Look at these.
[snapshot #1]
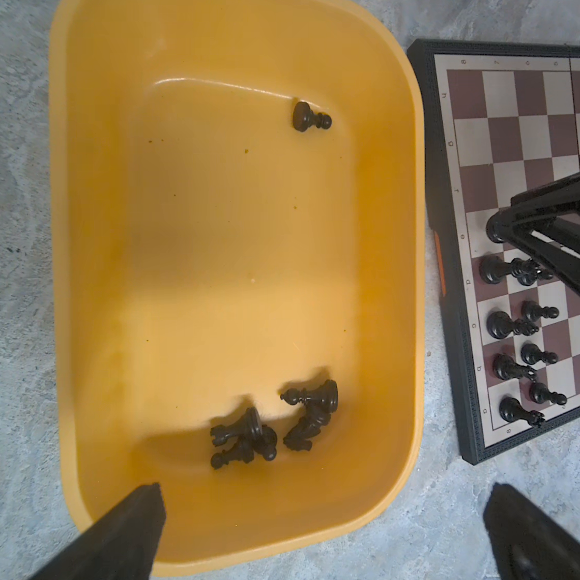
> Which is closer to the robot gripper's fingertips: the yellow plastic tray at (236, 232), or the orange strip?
the yellow plastic tray
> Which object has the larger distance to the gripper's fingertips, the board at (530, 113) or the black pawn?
the board
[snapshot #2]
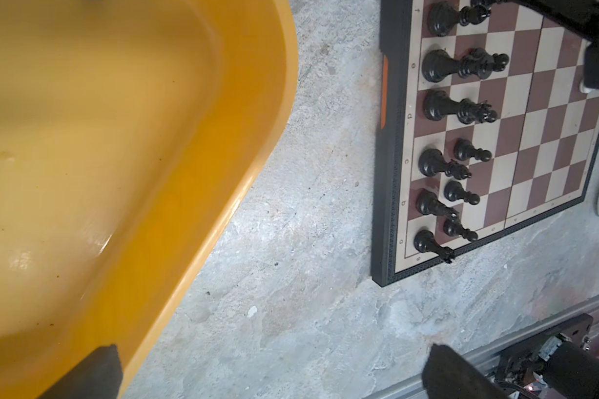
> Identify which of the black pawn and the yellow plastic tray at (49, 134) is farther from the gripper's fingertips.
the black pawn
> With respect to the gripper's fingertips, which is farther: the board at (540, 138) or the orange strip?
the board
